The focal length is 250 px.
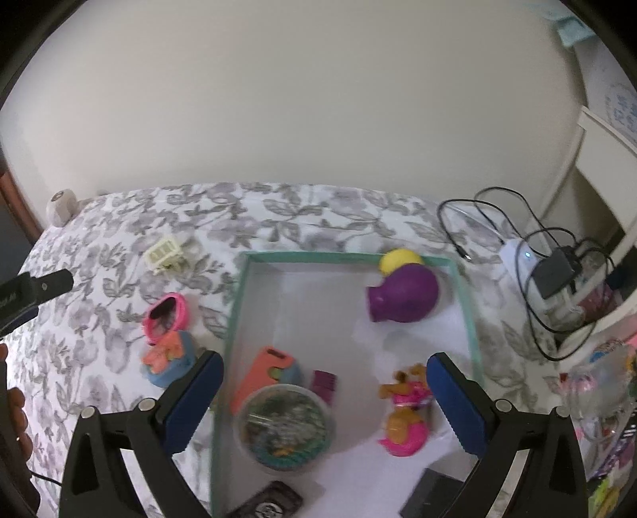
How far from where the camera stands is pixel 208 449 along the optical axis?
0.16m

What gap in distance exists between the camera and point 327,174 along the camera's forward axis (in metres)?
0.39

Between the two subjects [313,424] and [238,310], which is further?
[238,310]

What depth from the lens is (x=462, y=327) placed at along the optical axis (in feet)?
0.72

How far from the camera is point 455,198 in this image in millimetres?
377

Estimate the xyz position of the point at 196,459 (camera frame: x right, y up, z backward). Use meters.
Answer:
(-0.114, -0.161, -0.155)

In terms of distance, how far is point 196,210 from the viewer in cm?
34.0

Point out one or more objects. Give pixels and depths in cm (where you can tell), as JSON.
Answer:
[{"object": "orange toy", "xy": [265, 371], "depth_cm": 18.8}, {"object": "purple vase-shaped toy", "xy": [404, 295], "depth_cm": 19.9}, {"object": "round clear container", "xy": [285, 426]}, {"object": "yellow ball", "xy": [400, 260], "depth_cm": 22.3}, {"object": "black charger", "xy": [555, 271]}, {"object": "teal-rimmed tray", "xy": [464, 295], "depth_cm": 22.0}]

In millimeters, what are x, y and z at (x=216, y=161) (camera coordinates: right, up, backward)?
(-195, 220, -380)

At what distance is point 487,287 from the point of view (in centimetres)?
25.9

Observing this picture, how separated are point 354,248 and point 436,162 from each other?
22.2 cm

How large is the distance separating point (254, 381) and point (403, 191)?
37.0cm

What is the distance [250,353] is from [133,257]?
253 millimetres

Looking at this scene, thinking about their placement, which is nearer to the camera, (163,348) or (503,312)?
(163,348)

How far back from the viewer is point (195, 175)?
404 mm

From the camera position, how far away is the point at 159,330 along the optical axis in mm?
227

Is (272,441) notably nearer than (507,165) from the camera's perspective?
Yes

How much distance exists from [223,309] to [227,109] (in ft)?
1.04
